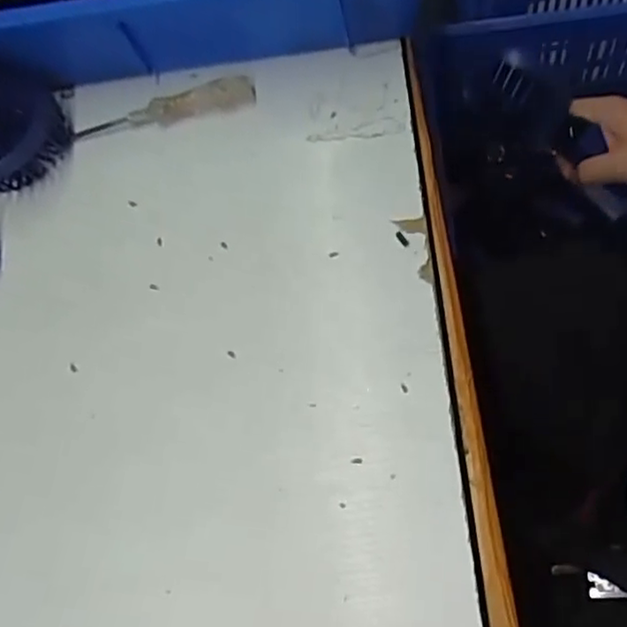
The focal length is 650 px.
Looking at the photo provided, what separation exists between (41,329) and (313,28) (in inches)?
11.04

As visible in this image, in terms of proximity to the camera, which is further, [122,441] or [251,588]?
[122,441]

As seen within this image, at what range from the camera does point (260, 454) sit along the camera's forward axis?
41.3 cm

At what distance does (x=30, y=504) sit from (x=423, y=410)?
254 mm

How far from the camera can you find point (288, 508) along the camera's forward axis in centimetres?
39.9

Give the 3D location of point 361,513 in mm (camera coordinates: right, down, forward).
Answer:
(31, 119, 387)

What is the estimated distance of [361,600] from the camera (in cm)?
37.0

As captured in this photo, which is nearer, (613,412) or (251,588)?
(251,588)

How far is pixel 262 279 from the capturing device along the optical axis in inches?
17.93

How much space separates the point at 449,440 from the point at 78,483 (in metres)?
0.235

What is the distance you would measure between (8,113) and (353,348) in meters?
0.294

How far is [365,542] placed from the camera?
38.1 cm

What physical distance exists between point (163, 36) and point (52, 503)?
1.049 feet

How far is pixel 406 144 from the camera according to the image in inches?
18.32

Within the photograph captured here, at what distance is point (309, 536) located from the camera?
39.0cm

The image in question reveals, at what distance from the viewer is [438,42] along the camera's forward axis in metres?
0.933

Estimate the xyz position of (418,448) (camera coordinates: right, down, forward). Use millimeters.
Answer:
(66, 82, 391)

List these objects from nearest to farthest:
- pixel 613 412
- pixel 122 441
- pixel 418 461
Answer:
pixel 418 461, pixel 122 441, pixel 613 412

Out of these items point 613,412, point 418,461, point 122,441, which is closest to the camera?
point 418,461

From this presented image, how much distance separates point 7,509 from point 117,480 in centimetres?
7.4

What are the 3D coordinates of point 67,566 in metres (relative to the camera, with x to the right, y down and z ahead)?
(-0.142, 0.153, 0.423)

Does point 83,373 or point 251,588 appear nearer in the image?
point 251,588

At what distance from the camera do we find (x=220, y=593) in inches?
15.47
